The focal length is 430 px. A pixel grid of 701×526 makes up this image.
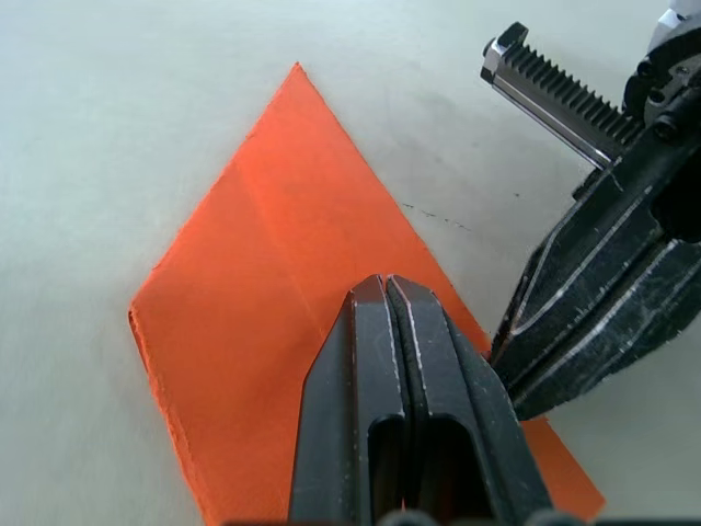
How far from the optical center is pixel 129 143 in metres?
0.122

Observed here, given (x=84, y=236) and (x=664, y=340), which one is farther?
(x=84, y=236)

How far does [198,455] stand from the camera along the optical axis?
82 mm

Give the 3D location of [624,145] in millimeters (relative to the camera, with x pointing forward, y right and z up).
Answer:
(110, 70, 30)

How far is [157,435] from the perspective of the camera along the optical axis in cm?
8.7

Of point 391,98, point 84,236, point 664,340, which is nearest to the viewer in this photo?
point 664,340

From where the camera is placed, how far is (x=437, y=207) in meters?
0.136

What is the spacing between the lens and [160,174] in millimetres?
118

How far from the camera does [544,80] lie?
4.77 inches

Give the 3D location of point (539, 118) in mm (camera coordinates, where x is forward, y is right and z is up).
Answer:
(128, 56, 43)

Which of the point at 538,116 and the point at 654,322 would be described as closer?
the point at 654,322

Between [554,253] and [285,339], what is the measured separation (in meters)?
0.060

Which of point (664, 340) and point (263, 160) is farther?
point (263, 160)

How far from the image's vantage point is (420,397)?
0.198 ft

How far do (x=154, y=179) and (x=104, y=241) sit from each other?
0.87 inches

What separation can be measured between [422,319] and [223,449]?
4.7 cm

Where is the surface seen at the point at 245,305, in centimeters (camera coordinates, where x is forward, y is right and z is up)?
(9.7, -2.4, -1.0)

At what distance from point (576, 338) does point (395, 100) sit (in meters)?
0.105

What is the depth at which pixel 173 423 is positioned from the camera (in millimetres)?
85

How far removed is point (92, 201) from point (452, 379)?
0.100 metres

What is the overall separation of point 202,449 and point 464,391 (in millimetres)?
53

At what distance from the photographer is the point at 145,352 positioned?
0.091m

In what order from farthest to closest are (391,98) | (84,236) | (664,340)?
1. (391,98)
2. (84,236)
3. (664,340)
